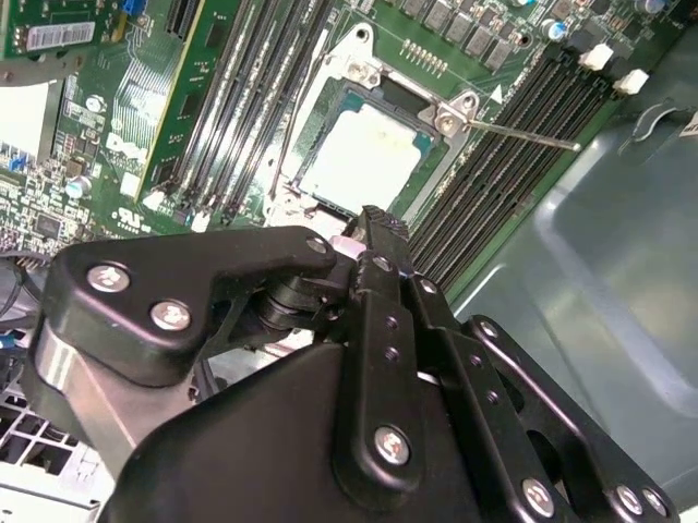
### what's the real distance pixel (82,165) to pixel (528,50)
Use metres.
approximately 0.214 metres

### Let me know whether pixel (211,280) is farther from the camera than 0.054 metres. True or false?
true

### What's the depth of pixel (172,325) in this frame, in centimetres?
approximately 6.7 centimetres

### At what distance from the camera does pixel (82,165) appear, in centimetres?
approximately 21.0 centimetres

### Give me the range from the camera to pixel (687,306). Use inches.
approximately 5.5 inches

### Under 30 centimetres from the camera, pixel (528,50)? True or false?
true

